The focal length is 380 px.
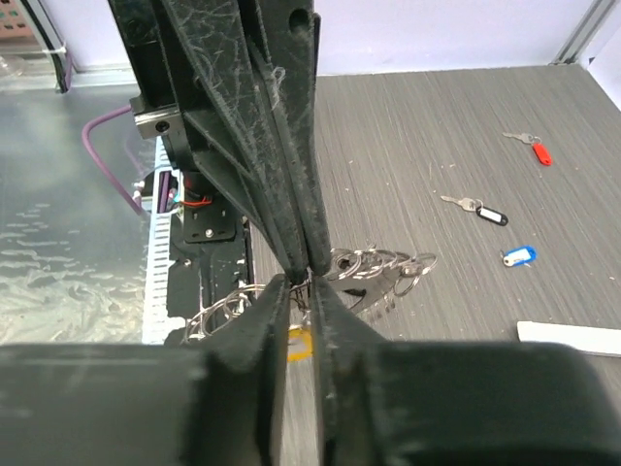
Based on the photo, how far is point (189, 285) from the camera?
487 mm

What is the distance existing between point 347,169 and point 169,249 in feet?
0.965

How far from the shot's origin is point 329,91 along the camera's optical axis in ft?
2.306

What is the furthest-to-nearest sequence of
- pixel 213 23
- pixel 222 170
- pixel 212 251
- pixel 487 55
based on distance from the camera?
pixel 487 55 > pixel 212 251 > pixel 222 170 > pixel 213 23

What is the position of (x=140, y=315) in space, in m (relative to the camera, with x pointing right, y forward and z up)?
(-0.202, 0.465, -0.095)

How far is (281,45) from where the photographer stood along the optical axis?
0.115 meters

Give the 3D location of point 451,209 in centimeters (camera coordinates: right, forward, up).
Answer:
(22.0, 57.2, 4.3)

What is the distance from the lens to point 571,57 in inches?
31.98

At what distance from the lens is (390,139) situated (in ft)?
2.114

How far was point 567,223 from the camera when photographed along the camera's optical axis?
568mm

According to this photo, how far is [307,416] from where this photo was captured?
417mm

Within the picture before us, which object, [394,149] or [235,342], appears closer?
[235,342]

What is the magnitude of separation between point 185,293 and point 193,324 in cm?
4.4

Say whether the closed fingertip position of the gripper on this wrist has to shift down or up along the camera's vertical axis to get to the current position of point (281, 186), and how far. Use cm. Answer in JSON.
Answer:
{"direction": "up", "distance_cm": 3.4}

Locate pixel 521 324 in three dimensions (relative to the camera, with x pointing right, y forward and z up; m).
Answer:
(0.260, 0.454, -0.105)

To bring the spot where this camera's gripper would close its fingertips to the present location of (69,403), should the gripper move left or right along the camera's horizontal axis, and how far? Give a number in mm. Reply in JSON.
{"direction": "left", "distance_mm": 18}

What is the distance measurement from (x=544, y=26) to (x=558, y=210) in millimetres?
437

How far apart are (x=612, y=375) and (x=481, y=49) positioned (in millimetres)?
652

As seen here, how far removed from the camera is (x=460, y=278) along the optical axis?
1.683 ft

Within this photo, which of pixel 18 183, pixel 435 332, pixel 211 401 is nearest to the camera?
pixel 211 401

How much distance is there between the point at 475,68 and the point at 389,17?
205mm

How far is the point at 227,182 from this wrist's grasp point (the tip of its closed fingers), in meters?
0.052

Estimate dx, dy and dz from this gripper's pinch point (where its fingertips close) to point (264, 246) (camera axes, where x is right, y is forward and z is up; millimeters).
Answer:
(-54, 376, 6)

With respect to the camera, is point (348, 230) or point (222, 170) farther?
point (348, 230)

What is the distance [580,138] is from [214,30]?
768 mm

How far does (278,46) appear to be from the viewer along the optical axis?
0.377ft

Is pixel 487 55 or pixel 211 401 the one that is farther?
pixel 487 55
